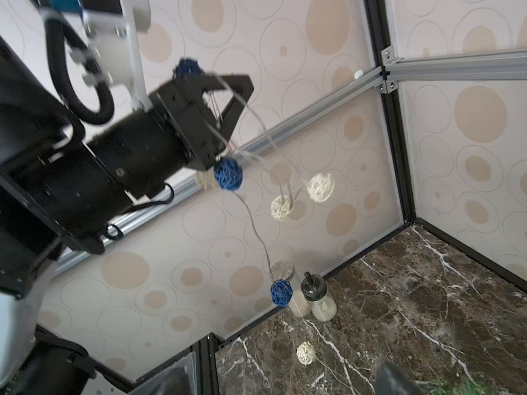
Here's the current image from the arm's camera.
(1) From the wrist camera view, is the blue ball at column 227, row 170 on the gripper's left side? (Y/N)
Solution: Y.
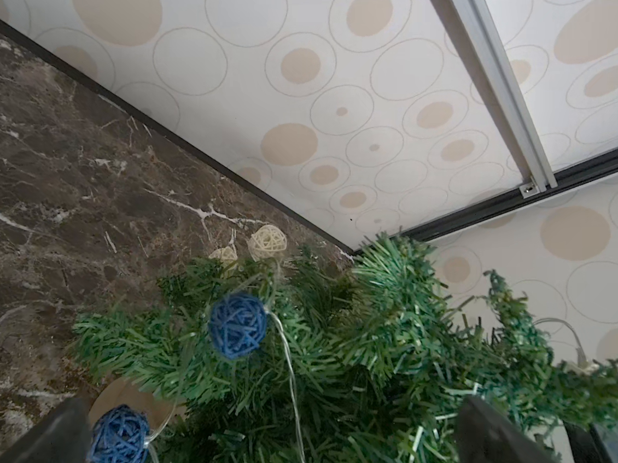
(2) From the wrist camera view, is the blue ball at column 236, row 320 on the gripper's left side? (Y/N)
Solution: Y.
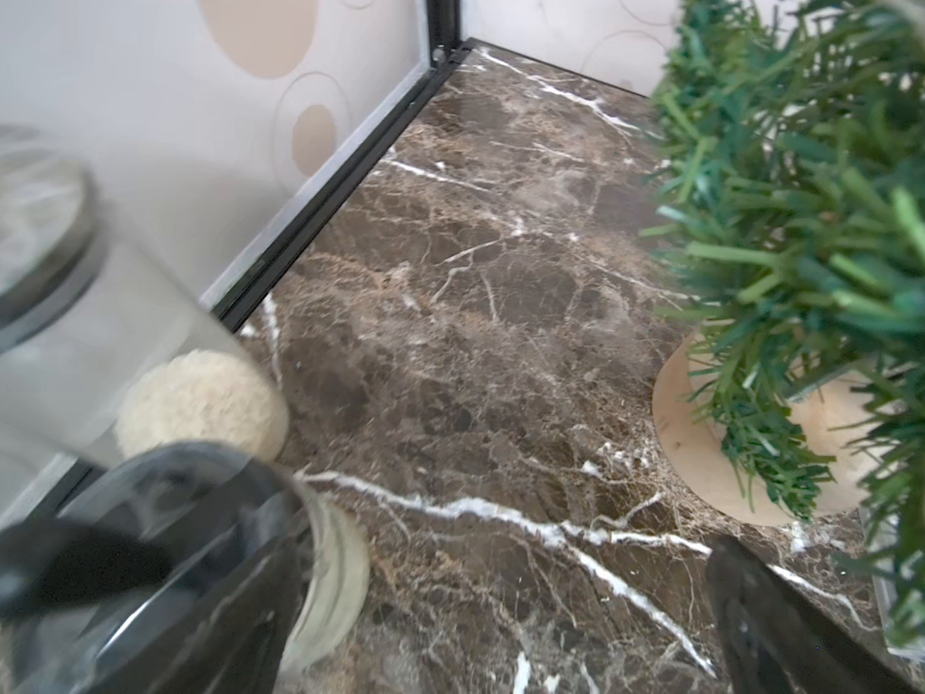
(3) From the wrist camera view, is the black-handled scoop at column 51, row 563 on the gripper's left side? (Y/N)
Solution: Y.
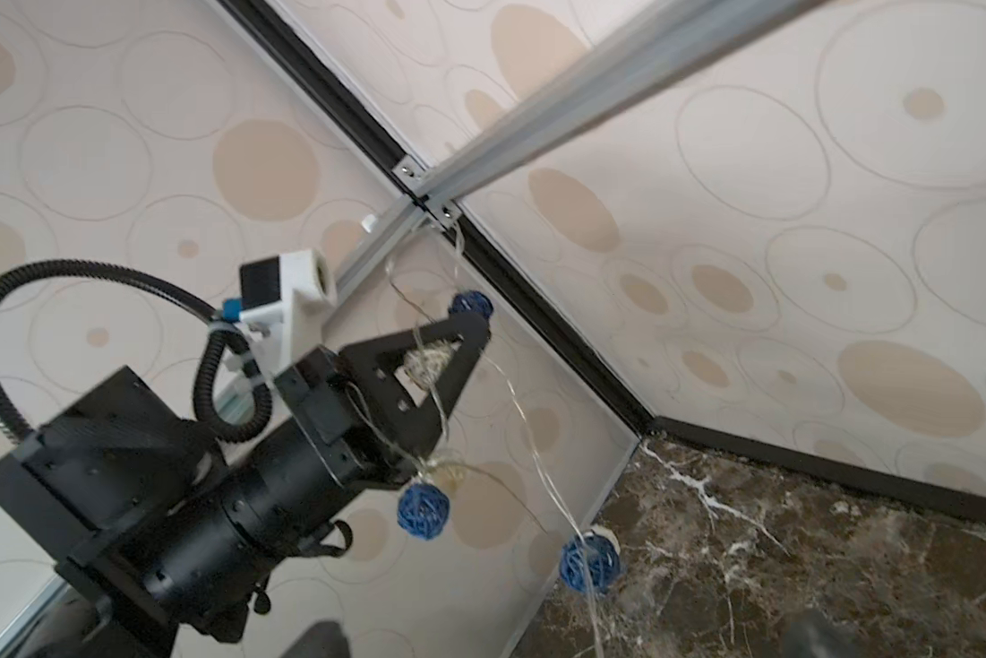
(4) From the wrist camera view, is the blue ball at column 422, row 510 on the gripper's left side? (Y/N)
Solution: Y.
